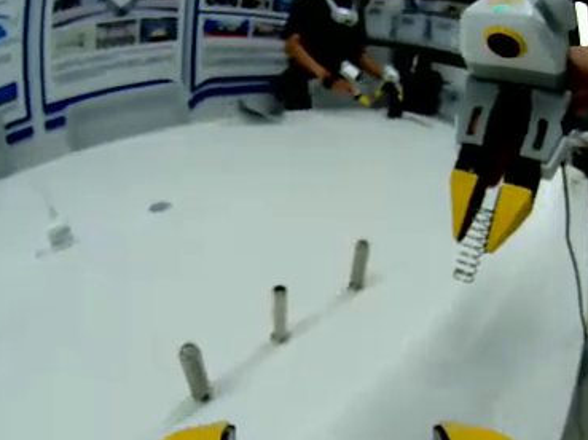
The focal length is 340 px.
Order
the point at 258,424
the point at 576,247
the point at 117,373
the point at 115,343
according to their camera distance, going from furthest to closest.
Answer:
the point at 576,247
the point at 115,343
the point at 117,373
the point at 258,424

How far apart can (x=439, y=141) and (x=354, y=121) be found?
0.331 m

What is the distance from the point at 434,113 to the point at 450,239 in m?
2.111

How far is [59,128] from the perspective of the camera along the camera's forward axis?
5.353 ft

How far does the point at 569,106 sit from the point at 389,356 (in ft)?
0.837

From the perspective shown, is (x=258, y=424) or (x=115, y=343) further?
(x=115, y=343)

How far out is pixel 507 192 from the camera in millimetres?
180

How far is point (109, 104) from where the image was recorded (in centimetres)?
90.4

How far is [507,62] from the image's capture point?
6.88 inches

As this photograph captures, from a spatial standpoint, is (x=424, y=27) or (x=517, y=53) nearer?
(x=517, y=53)

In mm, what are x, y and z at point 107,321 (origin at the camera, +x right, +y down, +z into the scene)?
(-191, 94, 295)

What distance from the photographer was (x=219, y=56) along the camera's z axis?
7.192 ft

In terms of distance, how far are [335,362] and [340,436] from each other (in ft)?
0.233

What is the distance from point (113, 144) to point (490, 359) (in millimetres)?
1046

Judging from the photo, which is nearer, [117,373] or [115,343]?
[117,373]

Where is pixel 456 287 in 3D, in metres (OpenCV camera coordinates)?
(0.196, 0.078, 0.370)

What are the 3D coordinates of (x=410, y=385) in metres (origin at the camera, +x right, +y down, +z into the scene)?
(0.097, 0.137, 0.247)

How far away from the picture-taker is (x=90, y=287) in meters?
0.336

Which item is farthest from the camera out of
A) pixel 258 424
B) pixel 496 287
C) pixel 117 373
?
pixel 496 287

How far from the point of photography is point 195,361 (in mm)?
205

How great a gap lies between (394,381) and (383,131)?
105.1 cm

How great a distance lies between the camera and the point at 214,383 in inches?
9.61

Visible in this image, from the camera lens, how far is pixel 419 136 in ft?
3.894
